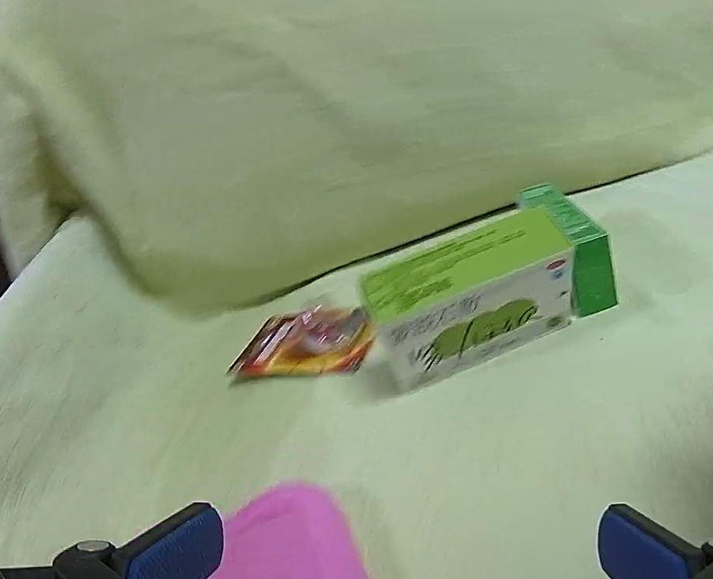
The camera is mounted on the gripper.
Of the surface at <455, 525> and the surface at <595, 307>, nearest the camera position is the surface at <455, 525>.
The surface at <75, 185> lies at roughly 0.52 m from the camera.
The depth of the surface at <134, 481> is 0.38 m.
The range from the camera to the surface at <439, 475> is 0.27 m.
